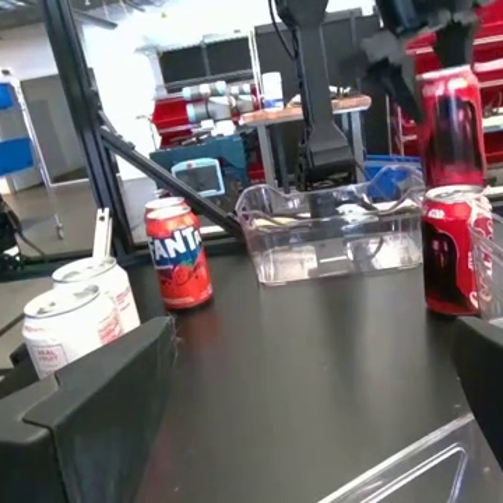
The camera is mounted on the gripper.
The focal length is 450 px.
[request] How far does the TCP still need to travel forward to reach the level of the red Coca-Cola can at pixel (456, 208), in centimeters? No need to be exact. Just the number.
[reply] 33
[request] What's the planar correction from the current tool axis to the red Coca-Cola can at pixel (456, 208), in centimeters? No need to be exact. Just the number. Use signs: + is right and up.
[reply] [16, -6]
